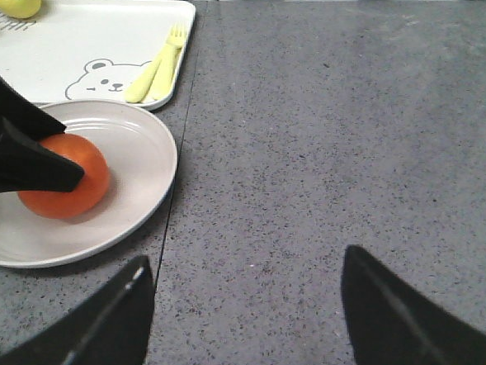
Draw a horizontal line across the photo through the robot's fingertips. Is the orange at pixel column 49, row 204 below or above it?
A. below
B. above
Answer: B
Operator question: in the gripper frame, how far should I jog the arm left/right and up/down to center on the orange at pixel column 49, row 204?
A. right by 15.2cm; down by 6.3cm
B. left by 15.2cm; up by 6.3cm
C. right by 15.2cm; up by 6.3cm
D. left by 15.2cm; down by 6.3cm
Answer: D
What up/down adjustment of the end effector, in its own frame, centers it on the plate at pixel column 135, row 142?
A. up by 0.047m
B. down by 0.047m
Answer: B
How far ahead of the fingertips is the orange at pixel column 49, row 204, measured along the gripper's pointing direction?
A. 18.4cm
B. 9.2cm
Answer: A
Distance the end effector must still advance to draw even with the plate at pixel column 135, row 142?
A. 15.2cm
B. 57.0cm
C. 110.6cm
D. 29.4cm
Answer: D
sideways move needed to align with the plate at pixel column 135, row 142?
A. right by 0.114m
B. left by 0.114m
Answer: B
